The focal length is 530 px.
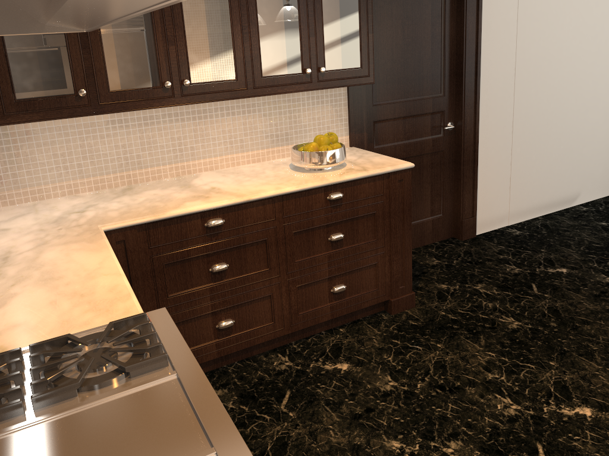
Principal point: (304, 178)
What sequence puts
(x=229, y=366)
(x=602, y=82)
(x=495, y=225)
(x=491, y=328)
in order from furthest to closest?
(x=602, y=82), (x=495, y=225), (x=491, y=328), (x=229, y=366)

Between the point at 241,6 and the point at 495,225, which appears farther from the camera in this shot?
the point at 495,225

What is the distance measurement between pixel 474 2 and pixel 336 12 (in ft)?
4.46

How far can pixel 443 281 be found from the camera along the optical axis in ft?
11.5

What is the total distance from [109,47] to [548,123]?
11.6 feet

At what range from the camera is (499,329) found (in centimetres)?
292

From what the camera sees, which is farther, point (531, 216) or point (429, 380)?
point (531, 216)

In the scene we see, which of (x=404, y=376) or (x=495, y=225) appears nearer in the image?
(x=404, y=376)

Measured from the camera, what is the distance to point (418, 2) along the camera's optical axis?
3.63 m

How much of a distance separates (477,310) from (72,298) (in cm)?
235

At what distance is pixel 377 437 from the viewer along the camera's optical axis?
7.18 feet

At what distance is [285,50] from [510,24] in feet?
6.79

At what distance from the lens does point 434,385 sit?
8.15 feet

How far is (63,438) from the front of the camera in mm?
1012

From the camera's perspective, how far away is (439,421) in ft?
7.41

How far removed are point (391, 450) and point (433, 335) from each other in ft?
2.93

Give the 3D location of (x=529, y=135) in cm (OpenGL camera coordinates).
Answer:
(184, 35, -430)

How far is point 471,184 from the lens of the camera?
4098 millimetres

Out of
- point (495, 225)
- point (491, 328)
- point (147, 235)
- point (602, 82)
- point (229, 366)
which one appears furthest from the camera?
point (602, 82)

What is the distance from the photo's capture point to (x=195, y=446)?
0.97 meters

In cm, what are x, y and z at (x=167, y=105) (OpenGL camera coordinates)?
(-67, 36, -258)

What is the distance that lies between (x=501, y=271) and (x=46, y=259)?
2.87 meters

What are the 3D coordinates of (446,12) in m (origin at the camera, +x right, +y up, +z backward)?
(1.02, 1.19, -3.75)
